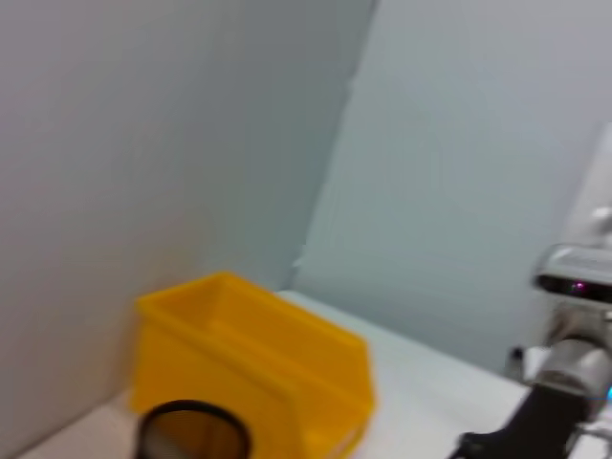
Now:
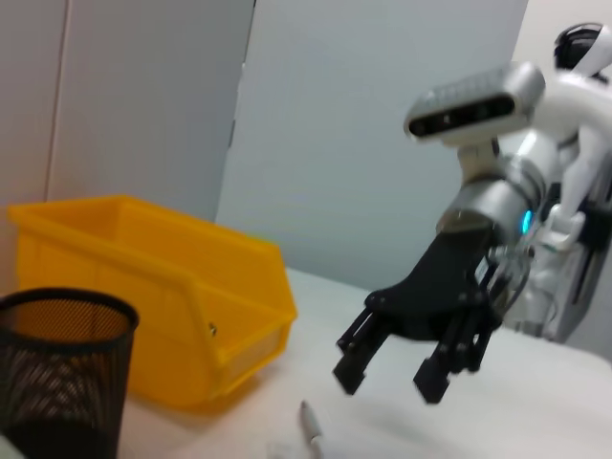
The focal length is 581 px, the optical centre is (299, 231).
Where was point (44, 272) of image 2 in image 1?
[162, 358]
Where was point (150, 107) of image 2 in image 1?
[250, 185]
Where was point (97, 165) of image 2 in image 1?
[203, 245]
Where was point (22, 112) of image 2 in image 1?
[151, 217]
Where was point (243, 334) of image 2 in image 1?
[326, 416]
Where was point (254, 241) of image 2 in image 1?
[343, 334]
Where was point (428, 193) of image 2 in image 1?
[503, 257]
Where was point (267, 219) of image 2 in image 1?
[343, 269]
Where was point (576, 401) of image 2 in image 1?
out of view
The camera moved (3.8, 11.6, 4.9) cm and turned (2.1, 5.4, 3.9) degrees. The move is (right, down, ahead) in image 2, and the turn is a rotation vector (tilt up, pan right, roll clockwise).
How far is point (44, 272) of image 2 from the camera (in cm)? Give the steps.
In image 1: (162, 358)
Lens distortion: small
With the camera's turn undone = (162, 358) rotated by (-2.1, -5.4, -3.9) degrees = (111, 396)
Parallax in y = 396 - 272 = 124 px
Pixels from centre = 396 - 231 = 165 px
Depth = (focal length × move down - pixels from centre × move ahead) / parallax = (581 × 11.6 - 165 × 4.9) / 124 = (6739.6 - 808.5) / 124 = 5931.1 / 124 = 47.8 cm
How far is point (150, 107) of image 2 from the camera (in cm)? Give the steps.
In image 1: (250, 185)
Lens distortion: small
With the camera's turn undone = (250, 185) rotated by (-2.1, -5.4, -3.9) degrees = (192, 211)
Parallax in y = 211 - 107 = 104 px
Pixels from centre = 211 - 231 = -20 px
Depth = (focal length × move down - pixels from centre × move ahead) / parallax = (581 × 11.6 - (-20) × 4.9) / 104 = (6739.6 - (-98)) / 104 = 6837.6 / 104 = 65.7 cm
